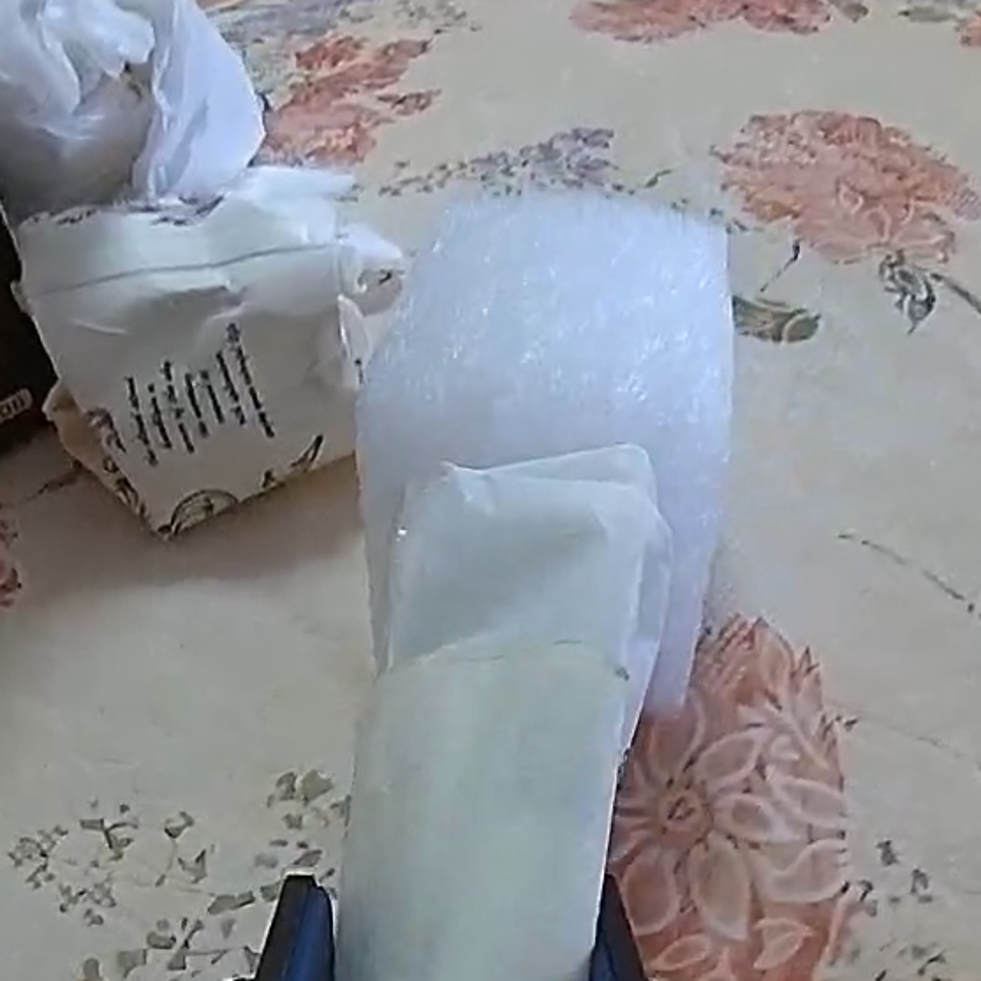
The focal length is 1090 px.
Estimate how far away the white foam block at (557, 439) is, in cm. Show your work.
Actual size ≈ 5.0 cm
Edge pixels: (358, 407), (726, 467)
Size in the image = sqrt((726 - 358)^2 + (467 - 407)^2) = 373 px
Depth = focal length * actual size / size in the image = 1090 * 5.0 / 373 = 14.6 cm
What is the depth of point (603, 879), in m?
0.115
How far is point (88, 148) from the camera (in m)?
0.207
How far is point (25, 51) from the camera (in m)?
0.173
